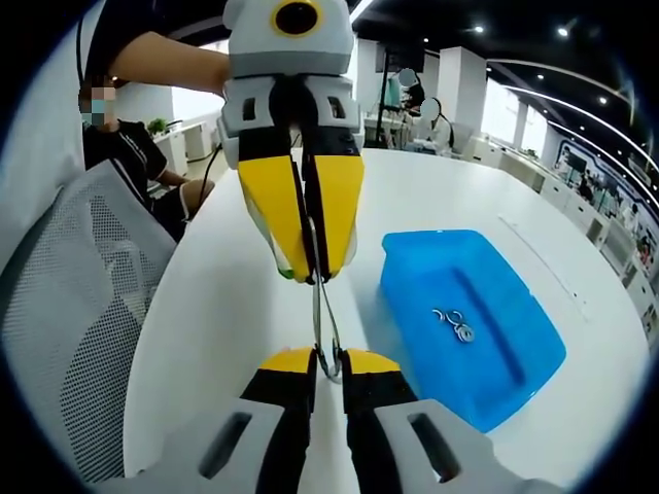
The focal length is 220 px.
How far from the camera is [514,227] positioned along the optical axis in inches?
12.70

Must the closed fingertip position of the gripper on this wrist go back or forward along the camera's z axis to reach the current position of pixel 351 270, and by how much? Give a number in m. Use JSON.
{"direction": "forward", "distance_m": 0.097}

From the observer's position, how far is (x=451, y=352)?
14.7 centimetres

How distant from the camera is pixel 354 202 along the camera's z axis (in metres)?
0.082

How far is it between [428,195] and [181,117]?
4.917 meters

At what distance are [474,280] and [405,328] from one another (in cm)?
11.1

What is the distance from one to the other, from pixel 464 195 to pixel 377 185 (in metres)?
0.215

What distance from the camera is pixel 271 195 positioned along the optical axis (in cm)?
7.7

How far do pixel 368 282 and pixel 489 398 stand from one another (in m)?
0.162

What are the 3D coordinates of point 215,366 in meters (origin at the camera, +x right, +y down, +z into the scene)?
(-0.088, 0.087, 0.132)

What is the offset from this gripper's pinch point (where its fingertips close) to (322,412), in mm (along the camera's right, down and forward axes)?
(-10, 44, -10)

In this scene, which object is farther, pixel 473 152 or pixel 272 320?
pixel 473 152

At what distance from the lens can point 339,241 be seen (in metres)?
0.077

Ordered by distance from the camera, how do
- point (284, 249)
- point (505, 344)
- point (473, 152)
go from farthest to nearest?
point (473, 152) → point (505, 344) → point (284, 249)

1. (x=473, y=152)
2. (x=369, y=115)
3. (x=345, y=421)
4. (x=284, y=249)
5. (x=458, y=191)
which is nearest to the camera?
(x=284, y=249)

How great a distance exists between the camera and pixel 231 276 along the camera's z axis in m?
0.207

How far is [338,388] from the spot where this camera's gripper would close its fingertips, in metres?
0.033

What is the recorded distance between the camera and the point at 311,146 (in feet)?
0.285

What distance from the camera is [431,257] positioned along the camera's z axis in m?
0.204

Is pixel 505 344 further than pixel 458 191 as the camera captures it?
No

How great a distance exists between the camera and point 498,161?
84.37 inches

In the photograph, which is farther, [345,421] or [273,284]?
[273,284]

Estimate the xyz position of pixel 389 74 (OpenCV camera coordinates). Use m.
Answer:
(0.494, -1.504, 1.336)

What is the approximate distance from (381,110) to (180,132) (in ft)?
9.720

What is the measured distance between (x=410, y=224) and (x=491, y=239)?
149mm

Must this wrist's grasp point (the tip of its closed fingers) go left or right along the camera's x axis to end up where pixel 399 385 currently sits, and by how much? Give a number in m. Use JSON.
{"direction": "right", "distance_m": 0.022}

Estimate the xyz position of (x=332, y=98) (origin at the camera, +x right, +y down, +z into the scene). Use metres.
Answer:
(0.000, -0.088, 0.102)
